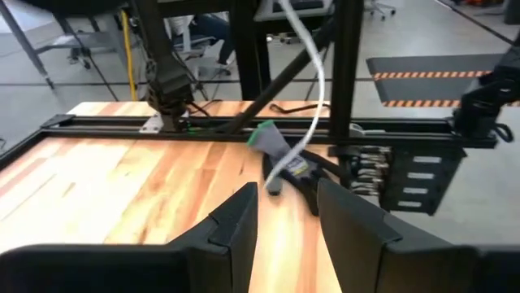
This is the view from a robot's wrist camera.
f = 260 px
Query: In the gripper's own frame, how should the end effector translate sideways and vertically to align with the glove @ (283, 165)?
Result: right 2.8 centimeters, then down 13.8 centimeters
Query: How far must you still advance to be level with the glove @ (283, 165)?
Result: approx. 34.8 centimeters
